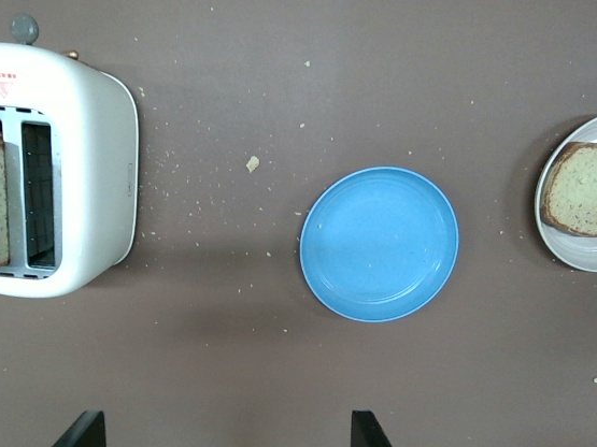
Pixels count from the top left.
Depth aside, aligning with the toaster seen at (65,117) needs a move of 15 cm to the left and 17 cm up.
The axial distance from the jaws to the toaster seen at (65,117) is 20 cm.
